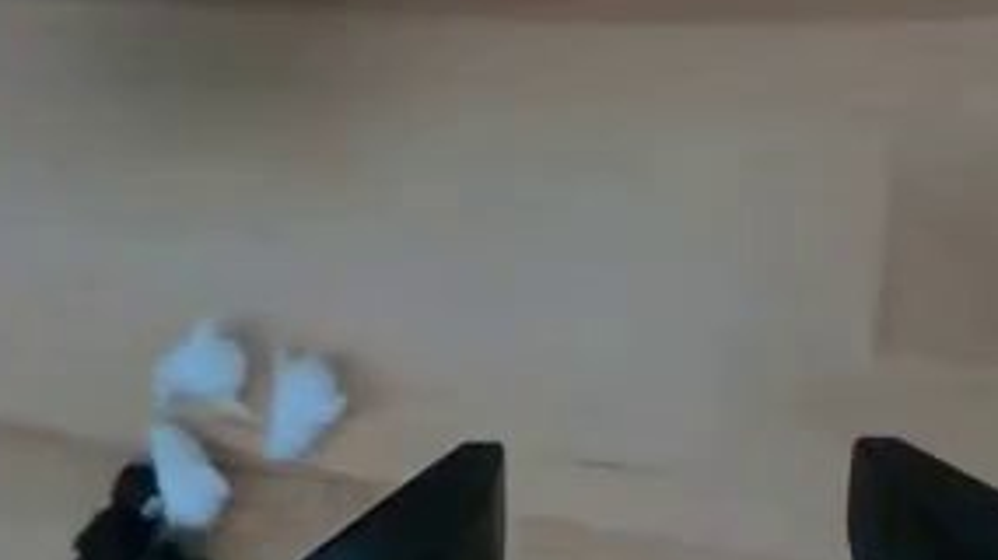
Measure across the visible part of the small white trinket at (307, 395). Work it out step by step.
True span ≈ 2.4 cm
Edges: (299, 457), (313, 360)
Span in the image = √((313 − 299)² + (457 − 360)²) = 98 px
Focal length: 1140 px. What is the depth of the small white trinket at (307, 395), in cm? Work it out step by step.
Distance = focal length × true span / span in the image = 1140 × 2.4 / 98 = 27.9 cm
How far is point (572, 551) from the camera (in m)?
0.255
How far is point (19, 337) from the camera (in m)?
0.303
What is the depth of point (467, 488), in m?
0.091
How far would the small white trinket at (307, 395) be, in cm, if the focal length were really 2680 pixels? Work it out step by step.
Distance = focal length × true span / span in the image = 2680 × 2.4 / 98 = 65.6 cm
